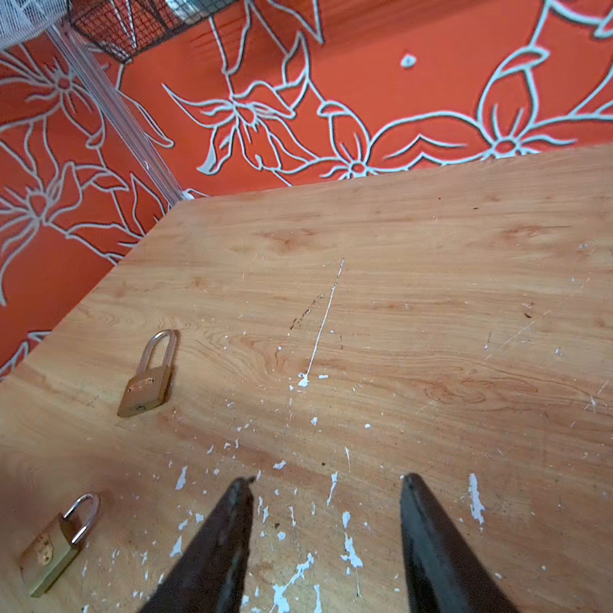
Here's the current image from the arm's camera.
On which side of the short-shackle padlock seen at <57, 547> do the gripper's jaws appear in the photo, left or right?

Right

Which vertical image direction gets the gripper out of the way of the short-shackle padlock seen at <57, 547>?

Up

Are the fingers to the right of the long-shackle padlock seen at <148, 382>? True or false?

True

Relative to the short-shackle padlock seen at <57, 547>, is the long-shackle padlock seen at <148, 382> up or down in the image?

Up

